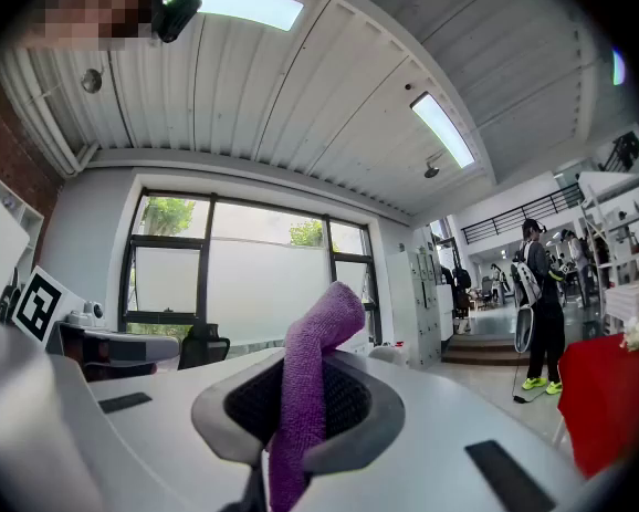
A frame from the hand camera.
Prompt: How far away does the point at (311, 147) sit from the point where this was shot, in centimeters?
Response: about 175.8 cm

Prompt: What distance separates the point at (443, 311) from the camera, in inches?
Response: about 101.5 in

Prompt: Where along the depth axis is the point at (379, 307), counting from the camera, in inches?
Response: about 107.6 in

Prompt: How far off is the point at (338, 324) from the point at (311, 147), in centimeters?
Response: about 210.9 cm

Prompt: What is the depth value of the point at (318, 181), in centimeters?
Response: about 229.7 cm

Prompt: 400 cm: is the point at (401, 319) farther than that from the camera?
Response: no

